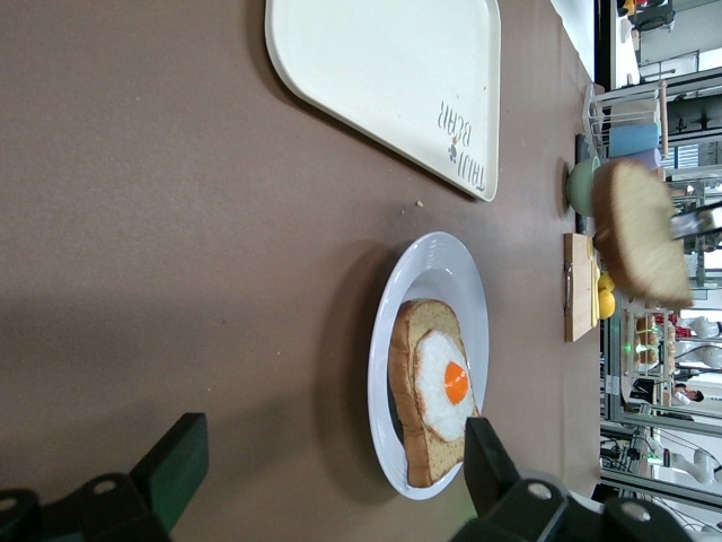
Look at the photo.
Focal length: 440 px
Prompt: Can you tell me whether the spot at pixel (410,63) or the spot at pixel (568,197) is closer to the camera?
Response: spot at pixel (410,63)

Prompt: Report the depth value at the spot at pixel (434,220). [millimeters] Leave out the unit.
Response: 435

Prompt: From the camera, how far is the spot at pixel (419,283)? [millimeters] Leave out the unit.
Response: 377

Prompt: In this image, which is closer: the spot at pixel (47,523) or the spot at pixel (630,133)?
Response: spot at pixel (47,523)

